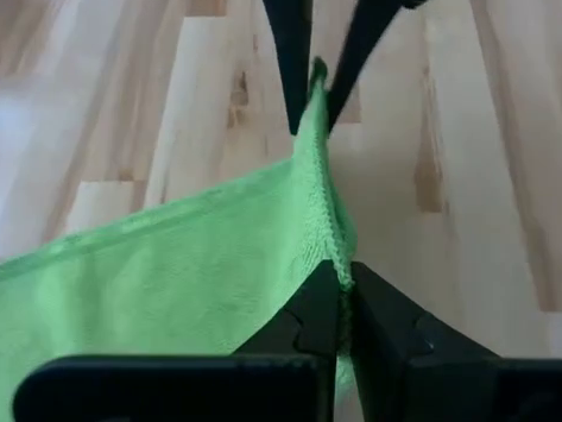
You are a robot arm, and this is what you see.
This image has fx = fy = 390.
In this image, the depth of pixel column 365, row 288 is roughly 8.5cm.
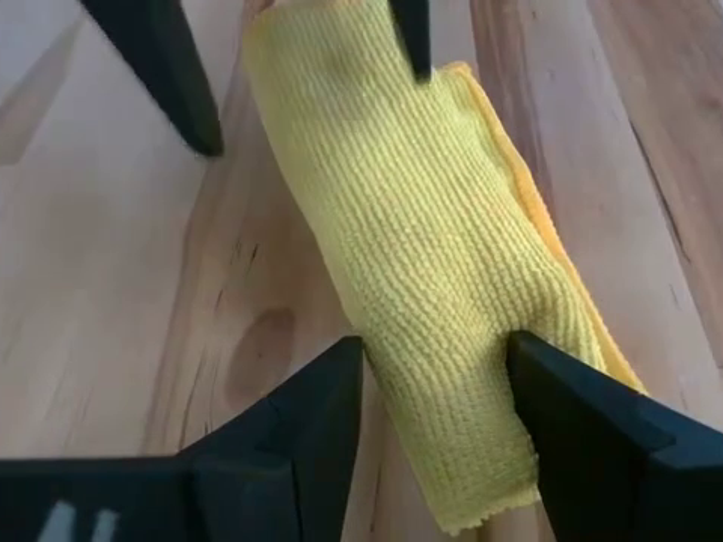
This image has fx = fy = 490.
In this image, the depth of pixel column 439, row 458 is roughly 10.0cm.
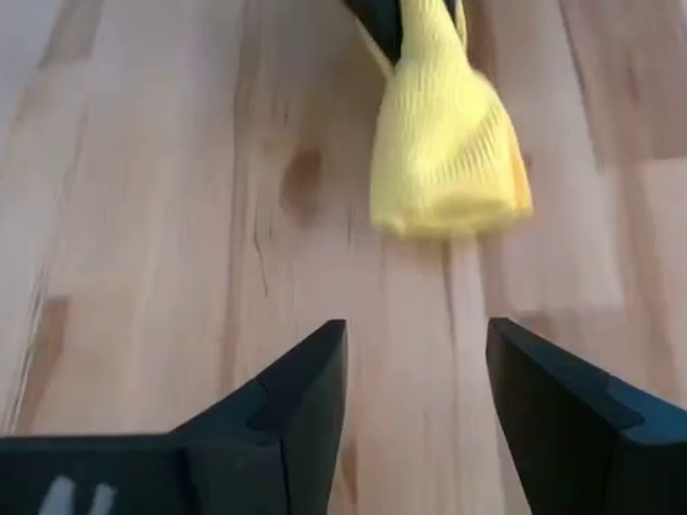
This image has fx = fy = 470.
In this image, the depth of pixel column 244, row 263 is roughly 18.0cm.
